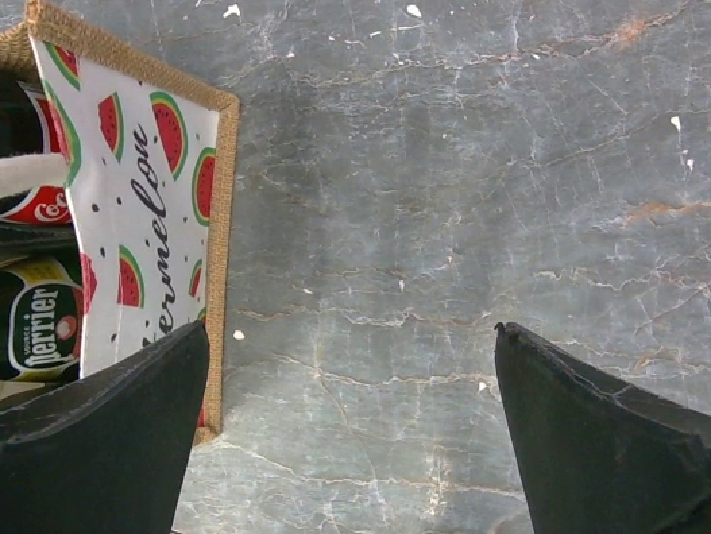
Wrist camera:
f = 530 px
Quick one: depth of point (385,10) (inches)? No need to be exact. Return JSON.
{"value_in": 12}
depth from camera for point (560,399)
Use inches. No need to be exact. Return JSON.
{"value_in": 4}
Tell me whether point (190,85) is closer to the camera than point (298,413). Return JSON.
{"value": true}
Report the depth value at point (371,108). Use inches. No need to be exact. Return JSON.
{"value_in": 13}
